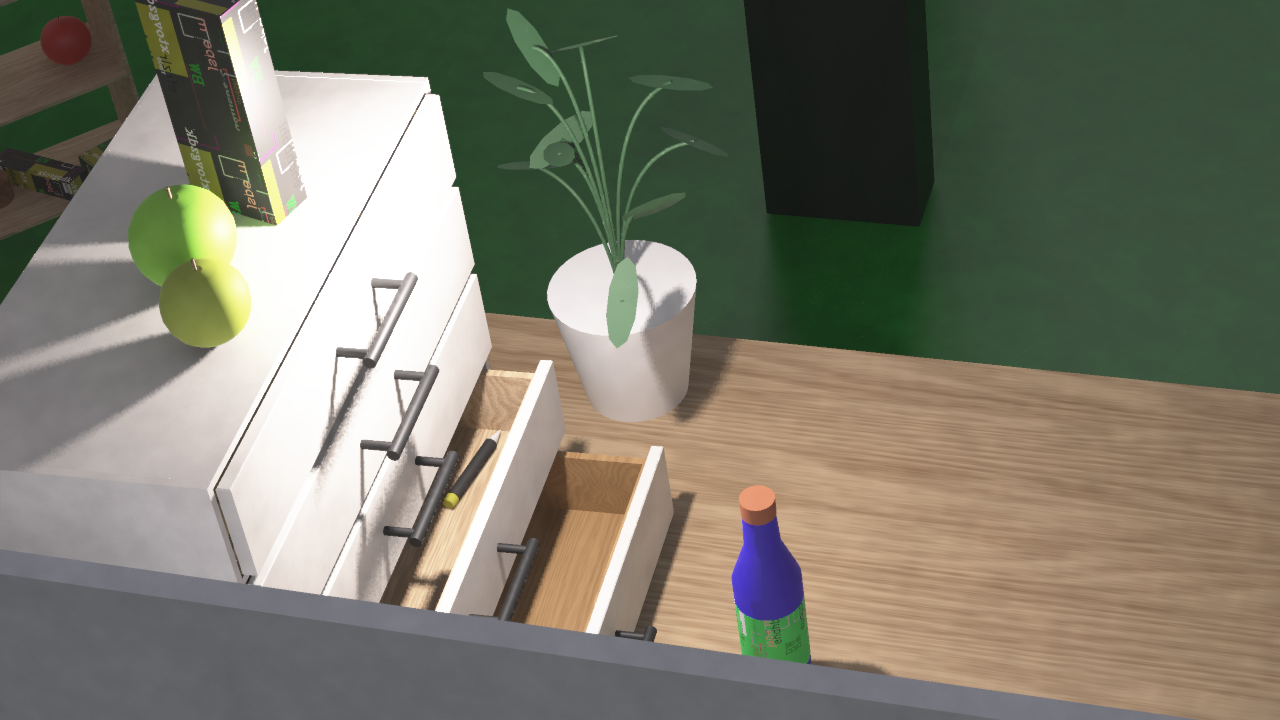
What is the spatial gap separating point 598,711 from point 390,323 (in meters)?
0.541

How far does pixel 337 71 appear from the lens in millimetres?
4214

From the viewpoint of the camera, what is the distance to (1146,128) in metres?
3.810

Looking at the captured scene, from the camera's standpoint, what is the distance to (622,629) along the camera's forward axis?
217.1 cm

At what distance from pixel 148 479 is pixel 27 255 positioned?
2.308 metres

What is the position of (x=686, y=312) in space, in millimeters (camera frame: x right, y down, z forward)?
(45, -46, 2366)

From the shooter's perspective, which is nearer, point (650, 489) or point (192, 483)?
point (192, 483)

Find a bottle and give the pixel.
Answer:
[768,585]

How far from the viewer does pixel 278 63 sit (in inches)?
167.56

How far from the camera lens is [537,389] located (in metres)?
2.198

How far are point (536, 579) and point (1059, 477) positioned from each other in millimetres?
506

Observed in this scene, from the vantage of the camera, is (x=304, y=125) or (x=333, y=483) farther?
(x=304, y=125)

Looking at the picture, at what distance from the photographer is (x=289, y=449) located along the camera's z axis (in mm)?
1801

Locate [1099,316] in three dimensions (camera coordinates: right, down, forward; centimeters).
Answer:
(66.0, -6.3, 348.5)

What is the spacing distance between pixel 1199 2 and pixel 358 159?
242.2 centimetres

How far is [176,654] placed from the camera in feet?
4.987

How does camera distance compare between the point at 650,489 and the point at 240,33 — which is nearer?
the point at 240,33

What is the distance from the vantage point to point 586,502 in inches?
91.66
